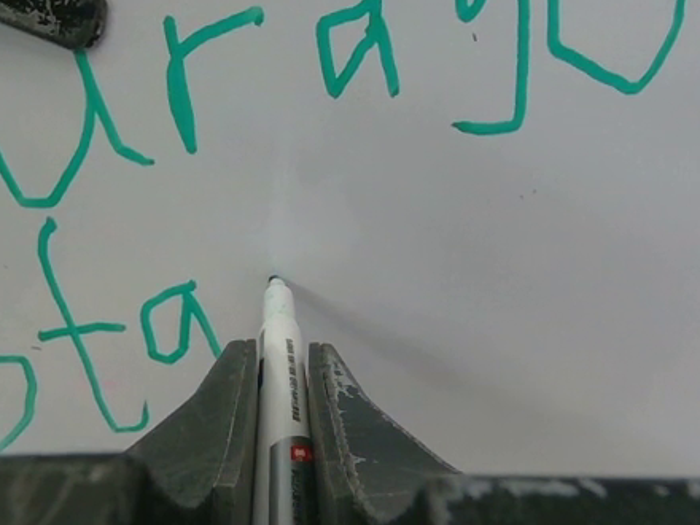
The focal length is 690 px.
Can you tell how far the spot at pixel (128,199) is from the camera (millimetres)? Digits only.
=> 155
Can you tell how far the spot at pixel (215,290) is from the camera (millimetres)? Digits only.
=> 170
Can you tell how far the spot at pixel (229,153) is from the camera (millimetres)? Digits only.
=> 151
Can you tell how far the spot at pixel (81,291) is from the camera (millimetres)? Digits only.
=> 167
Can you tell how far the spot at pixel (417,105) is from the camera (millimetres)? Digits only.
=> 149
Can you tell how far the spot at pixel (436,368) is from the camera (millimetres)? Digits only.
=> 188
